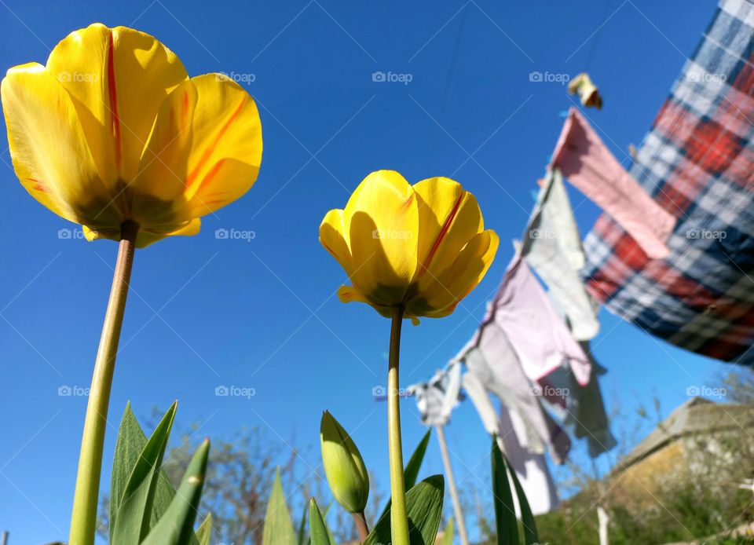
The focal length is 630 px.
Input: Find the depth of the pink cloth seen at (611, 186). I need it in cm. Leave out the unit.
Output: 149
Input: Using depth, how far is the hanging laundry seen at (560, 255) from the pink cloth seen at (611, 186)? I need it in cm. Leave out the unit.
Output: 22
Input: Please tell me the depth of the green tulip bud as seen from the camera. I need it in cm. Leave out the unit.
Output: 24
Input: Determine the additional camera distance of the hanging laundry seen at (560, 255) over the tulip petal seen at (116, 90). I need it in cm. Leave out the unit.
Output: 138
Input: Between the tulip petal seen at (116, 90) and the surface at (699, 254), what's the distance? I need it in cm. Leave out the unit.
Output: 145
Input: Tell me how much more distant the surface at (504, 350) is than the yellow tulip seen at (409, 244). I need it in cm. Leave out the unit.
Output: 152
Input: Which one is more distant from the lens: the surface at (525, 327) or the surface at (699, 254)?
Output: surface at (525, 327)
